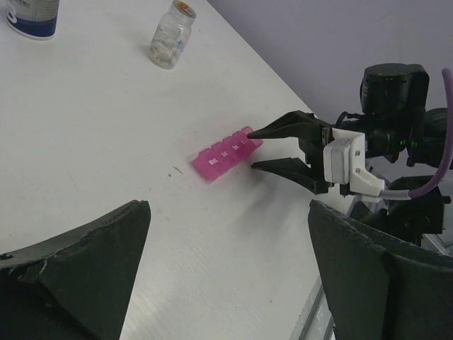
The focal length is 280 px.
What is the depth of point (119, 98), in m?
0.369
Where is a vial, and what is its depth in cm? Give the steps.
Position in the image: (170, 39)
Endpoints: (158, 27), (186, 42)
Apparent size = sqrt((186 - 158)^2 + (42 - 27)^2) = 32 px
Physical size: about 4.7 cm
Distance from the camera = focal length * physical size / apparent size = 280 * 4.7 / 32 = 41.1 cm
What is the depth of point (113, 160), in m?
0.311
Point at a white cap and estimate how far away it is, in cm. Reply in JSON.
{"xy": [181, 12], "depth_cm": 40.1}
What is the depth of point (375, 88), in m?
0.334
